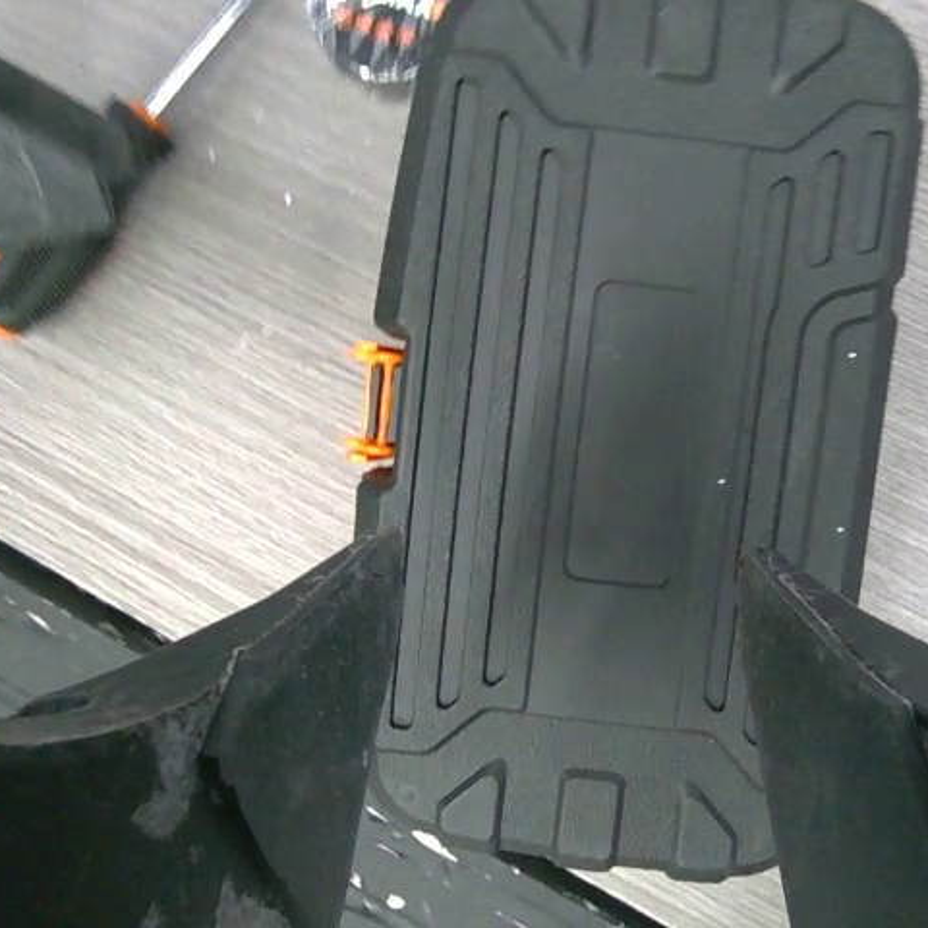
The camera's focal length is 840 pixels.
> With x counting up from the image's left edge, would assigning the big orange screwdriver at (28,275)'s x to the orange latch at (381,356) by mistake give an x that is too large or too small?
Too small.
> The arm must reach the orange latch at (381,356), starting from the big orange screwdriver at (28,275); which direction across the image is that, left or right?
Right.
